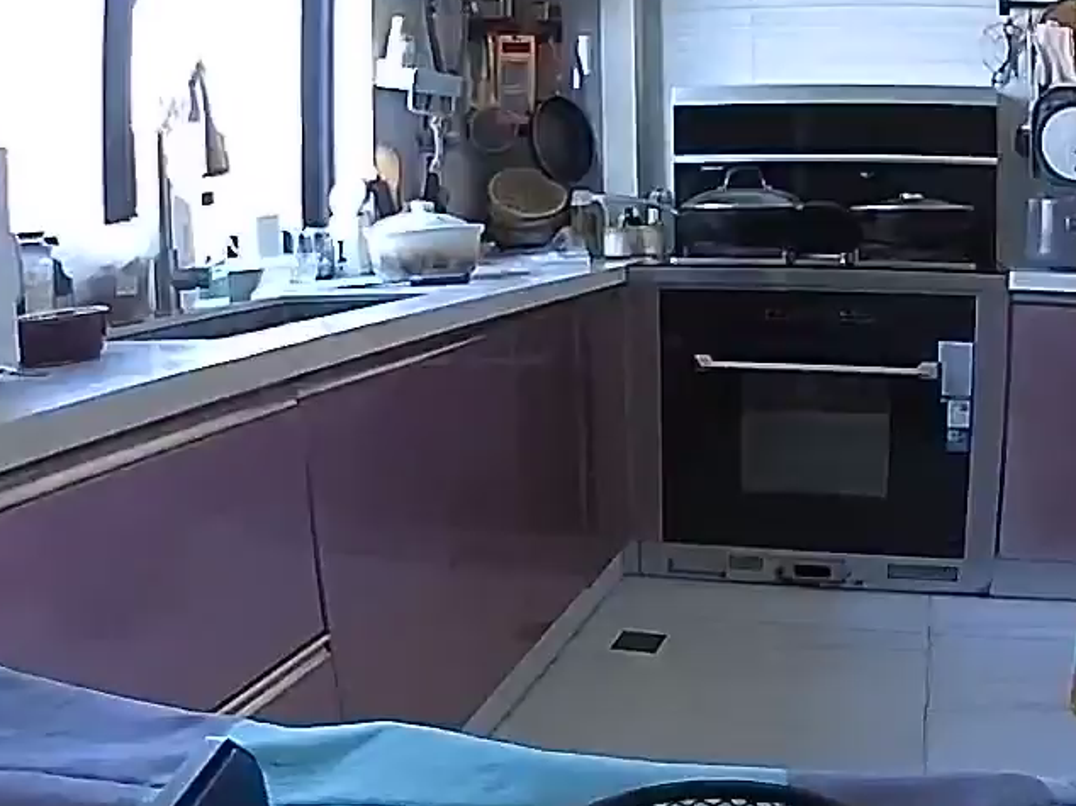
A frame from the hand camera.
width of the oven at (823,396), in meters?
0.80
Quick one: depth of the oven at (823,396), in meters?
2.40
